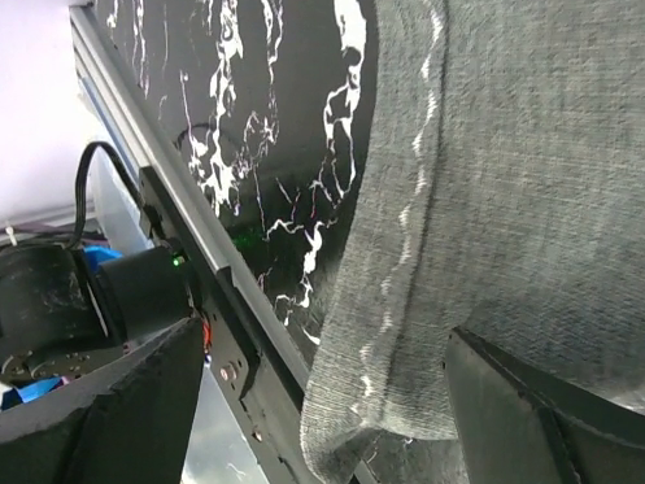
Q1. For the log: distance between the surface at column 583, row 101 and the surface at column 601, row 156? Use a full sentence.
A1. Between the surface at column 583, row 101 and the surface at column 601, row 156, the distance is 1.4 cm.

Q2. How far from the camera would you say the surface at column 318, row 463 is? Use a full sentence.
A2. The surface at column 318, row 463 sits 17.3 cm from the camera.

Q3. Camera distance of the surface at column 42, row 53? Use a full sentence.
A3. The surface at column 42, row 53 lies at roughly 53.0 cm from the camera.

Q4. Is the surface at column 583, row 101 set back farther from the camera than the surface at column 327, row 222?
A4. no

